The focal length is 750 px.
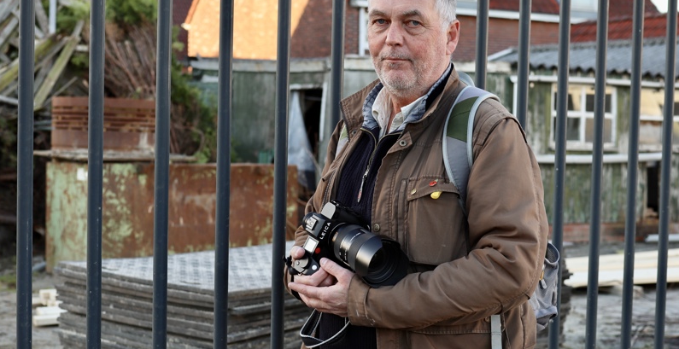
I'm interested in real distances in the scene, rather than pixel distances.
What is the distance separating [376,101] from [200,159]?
9371mm

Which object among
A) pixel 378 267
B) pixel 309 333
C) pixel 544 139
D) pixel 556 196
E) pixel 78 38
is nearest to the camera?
pixel 378 267

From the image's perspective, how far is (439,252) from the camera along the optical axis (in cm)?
185

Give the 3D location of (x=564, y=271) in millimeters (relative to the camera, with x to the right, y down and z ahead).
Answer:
(1838, 794, 6145)

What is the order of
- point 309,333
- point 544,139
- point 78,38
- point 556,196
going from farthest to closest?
1. point 544,139
2. point 78,38
3. point 556,196
4. point 309,333

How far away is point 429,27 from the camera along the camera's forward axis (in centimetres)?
201

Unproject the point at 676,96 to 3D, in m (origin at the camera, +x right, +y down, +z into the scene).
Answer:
(6.82, -1.57, 15.31)

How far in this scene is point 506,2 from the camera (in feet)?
62.9

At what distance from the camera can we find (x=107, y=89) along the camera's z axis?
11362 mm

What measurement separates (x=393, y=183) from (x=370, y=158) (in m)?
0.16

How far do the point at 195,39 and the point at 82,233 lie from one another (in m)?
9.25

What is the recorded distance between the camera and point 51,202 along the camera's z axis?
9.65m

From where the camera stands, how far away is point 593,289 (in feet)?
9.00

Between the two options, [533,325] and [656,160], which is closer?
[533,325]

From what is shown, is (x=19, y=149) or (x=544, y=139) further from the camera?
(x=544, y=139)

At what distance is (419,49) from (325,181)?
477 millimetres

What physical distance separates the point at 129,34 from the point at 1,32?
2.18 meters

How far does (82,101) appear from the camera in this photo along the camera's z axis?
936cm

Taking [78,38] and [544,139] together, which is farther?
[544,139]

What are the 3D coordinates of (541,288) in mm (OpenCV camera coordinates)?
(550, 312, 2056)

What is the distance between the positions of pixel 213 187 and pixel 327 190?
7.40 m

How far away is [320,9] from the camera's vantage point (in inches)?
689

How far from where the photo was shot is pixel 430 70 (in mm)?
2029
